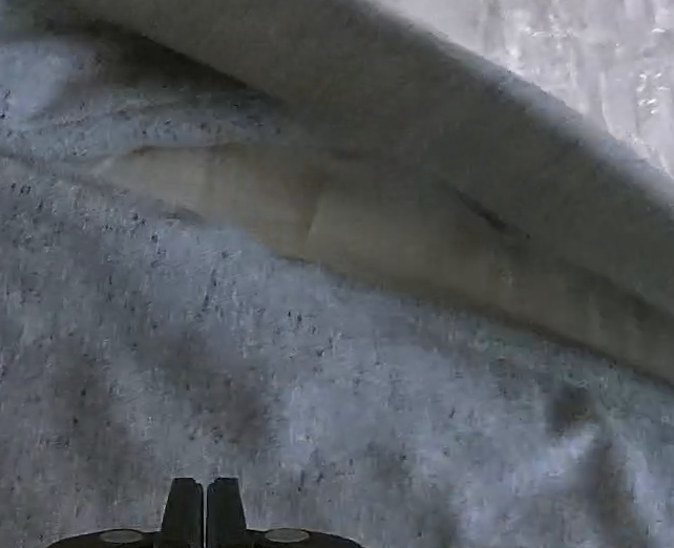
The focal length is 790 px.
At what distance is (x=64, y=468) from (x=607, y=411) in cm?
20.8

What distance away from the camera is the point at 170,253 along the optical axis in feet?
0.832

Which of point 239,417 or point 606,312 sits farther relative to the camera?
point 606,312

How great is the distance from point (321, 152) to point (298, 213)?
0.100 feet

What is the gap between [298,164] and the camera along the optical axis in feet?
0.985

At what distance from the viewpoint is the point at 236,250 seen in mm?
263

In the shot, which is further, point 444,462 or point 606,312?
point 606,312

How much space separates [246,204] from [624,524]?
0.191 metres

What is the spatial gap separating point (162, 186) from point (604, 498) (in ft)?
0.673

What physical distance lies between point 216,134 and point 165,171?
2.6 centimetres

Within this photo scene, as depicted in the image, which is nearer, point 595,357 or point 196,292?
point 196,292

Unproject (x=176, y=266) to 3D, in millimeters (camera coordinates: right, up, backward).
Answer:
(-52, 3, -253)

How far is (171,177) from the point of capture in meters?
0.280

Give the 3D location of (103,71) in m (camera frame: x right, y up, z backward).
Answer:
(-0.088, 0.079, -0.286)

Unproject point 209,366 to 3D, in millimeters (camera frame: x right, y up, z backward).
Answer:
(-41, -30, -247)

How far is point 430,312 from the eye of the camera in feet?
0.948

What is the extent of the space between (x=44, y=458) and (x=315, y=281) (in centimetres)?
10.9

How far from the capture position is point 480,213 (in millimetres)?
319

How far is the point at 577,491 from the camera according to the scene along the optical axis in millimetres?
281

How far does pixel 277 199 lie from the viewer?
0.291 meters

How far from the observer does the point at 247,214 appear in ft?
0.932
